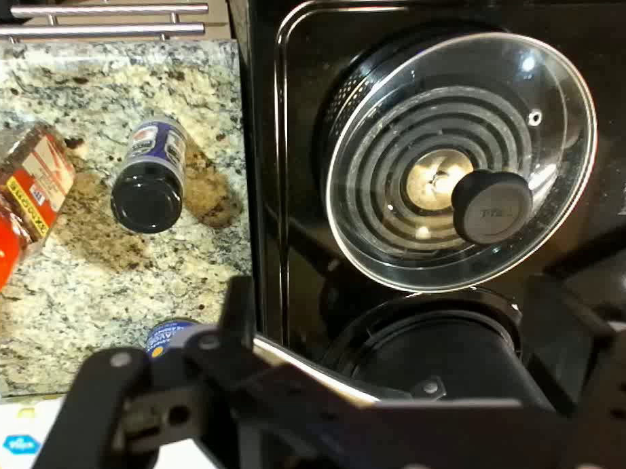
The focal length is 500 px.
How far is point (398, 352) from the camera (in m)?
0.462
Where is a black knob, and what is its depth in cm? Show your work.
Location: (493, 202)
Opposite edges: (453, 207), (531, 207)
Size in the image = 531 - 453 = 78 px
Actual size ≈ 5.0 cm
Depth = focal length * actual size / size in the image = 500 * 5.0 / 78 = 32.1 cm
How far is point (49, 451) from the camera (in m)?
0.082
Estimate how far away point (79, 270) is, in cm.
46.9
